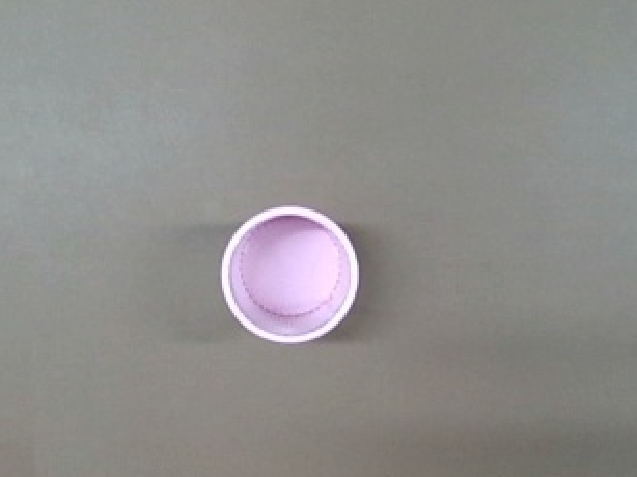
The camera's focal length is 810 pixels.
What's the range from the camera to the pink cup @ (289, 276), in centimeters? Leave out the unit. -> 62
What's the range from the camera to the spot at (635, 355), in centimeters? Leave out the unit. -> 64
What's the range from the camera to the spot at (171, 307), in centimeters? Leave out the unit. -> 62
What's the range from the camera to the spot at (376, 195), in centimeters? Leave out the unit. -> 63
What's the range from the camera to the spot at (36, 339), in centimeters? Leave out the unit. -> 62
